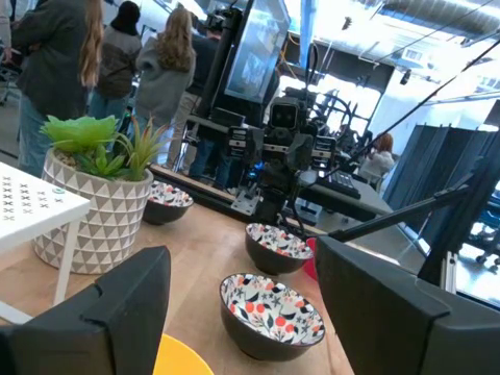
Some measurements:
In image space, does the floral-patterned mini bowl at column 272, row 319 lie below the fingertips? yes
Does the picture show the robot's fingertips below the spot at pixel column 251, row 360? no
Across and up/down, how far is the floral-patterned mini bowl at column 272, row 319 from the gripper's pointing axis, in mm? right: 64 mm / down: 225 mm
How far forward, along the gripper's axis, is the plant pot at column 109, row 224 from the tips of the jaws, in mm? 262 mm
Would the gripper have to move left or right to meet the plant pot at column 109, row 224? left
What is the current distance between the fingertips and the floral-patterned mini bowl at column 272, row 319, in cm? 32.6 cm
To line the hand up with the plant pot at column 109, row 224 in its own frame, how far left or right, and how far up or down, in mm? left: 128 mm / down: 117 mm
